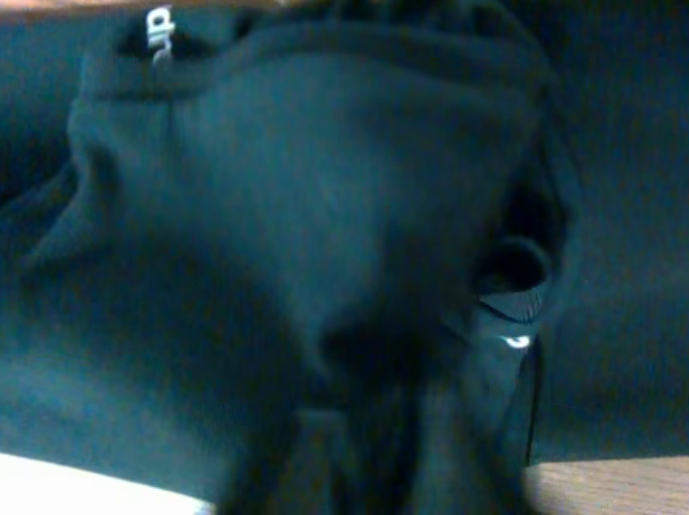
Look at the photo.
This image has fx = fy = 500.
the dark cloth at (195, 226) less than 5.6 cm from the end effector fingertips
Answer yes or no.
No
